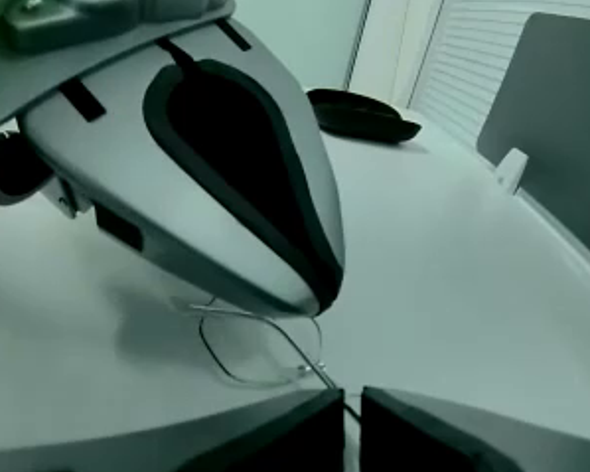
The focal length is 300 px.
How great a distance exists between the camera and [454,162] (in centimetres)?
38.6

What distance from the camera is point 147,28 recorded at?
102 millimetres

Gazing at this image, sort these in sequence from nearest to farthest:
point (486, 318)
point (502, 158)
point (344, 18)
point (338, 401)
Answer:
1. point (338, 401)
2. point (486, 318)
3. point (502, 158)
4. point (344, 18)

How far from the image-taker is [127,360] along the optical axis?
0.403 feet

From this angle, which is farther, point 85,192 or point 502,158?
point 502,158

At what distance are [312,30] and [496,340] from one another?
150.8cm

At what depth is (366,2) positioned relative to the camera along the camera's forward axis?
1162 mm

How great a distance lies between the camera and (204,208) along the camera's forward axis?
101 mm

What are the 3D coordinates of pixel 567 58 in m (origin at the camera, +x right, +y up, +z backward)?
(0.314, 0.222, -0.235)

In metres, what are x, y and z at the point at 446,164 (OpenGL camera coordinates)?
(0.208, 0.101, -0.372)

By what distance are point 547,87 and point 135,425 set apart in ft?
1.598

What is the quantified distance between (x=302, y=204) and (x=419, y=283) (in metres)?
0.110

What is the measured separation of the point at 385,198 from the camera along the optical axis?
26.6cm

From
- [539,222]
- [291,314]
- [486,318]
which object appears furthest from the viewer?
[539,222]

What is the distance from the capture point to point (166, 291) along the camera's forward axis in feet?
0.512

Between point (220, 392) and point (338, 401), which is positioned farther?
point (220, 392)

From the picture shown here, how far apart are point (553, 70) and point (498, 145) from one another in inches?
5.21

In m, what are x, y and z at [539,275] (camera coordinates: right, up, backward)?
(0.209, -0.034, -0.202)

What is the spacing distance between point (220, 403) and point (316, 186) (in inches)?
3.83

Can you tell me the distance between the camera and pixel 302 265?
111mm

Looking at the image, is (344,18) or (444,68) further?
(344,18)

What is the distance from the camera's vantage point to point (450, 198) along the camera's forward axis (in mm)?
288

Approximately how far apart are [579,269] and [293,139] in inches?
12.11
